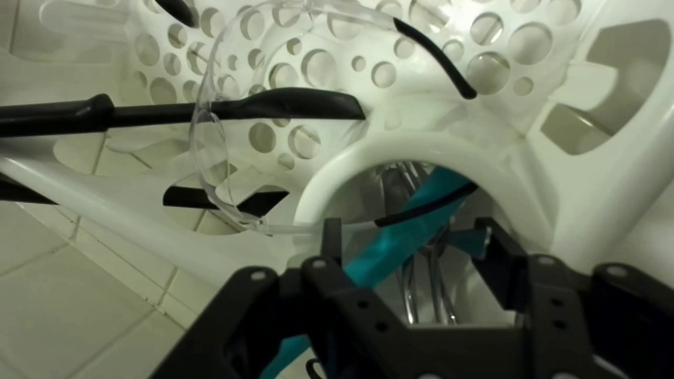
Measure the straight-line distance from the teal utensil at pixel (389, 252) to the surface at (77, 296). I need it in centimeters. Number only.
32.5
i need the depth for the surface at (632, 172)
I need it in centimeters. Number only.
14.2
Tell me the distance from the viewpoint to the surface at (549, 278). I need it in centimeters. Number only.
11.2
